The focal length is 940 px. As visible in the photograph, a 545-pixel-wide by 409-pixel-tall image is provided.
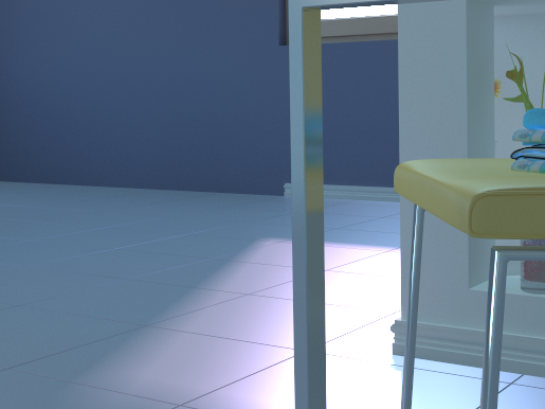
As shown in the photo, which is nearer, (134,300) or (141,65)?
(134,300)

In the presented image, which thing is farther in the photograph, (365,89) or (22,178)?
(22,178)

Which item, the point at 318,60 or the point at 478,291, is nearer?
the point at 318,60

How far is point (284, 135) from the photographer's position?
14.6ft

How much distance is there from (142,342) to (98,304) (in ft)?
1.24

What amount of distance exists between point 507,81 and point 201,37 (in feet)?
9.68

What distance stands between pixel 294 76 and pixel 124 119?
4.28 meters

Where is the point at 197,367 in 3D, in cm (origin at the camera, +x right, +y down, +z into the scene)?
(-13, 28, 165)

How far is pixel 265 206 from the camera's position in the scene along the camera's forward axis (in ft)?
13.4

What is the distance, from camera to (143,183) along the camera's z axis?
498cm

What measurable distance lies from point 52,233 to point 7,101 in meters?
2.42

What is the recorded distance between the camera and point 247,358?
5.55 ft

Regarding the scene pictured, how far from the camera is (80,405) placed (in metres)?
1.46

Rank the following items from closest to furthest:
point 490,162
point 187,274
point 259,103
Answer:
point 490,162 → point 187,274 → point 259,103

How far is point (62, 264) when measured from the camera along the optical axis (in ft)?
8.88

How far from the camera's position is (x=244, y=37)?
4.51 metres

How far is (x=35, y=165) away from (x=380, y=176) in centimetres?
225

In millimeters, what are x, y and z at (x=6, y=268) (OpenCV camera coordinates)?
(-741, 177, 2657)

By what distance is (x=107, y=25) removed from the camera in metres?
5.02

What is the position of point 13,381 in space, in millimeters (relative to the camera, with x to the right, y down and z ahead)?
(-427, 291, 1584)

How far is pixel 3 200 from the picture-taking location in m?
4.51

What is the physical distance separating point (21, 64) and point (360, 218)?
107 inches

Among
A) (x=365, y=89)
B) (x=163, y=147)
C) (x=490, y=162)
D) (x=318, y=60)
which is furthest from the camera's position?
(x=163, y=147)
